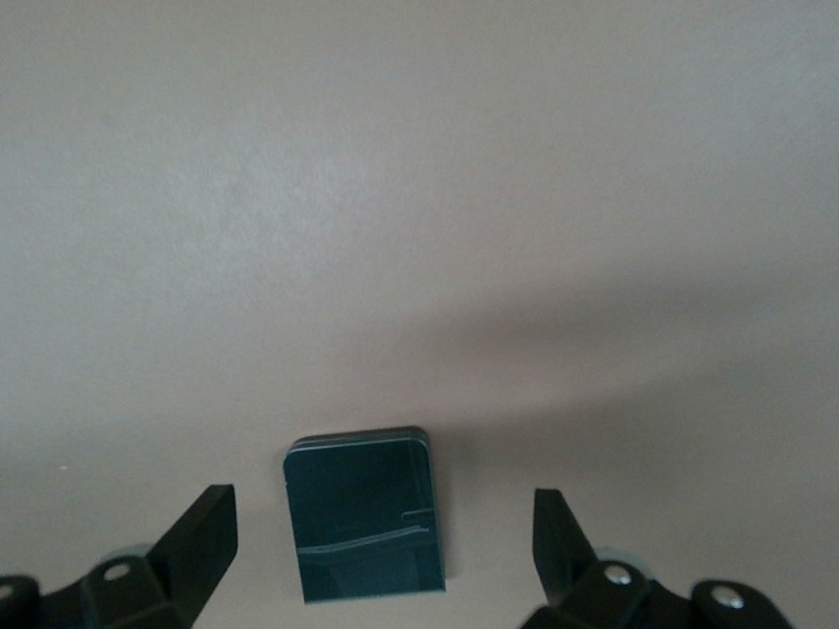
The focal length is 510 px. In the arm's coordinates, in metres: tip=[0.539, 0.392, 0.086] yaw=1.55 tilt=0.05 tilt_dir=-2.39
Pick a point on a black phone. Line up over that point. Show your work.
Black phone: at (369, 518)
Where the gripper would land: (405, 419)
Gap right in the image ≈ -0.018 m
Gap up in the image ≈ -0.046 m
Image right, in the arm's axes = (cos(yaw), sin(yaw)) = (cos(1.55), sin(1.55)) = (0.021, 1.000)
Image up, in the arm's axes = (-sin(yaw), cos(yaw)) = (-1.000, 0.021)
Move = gap right * image right + gap up * image up = -0.018 * (0.021, 1.000) + (-0.046) * (-1.000, 0.021) = (0.046, -0.019) m
Target = tip + move = (0.539, 0.392) + (0.046, -0.019) = (0.585, 0.373) m
Length of the move = sqrt(0.046^2 + (-0.019)^2) = 0.050 m
Lined up to begin with (within 0.02 m)? 0.050 >= 0.02, so no
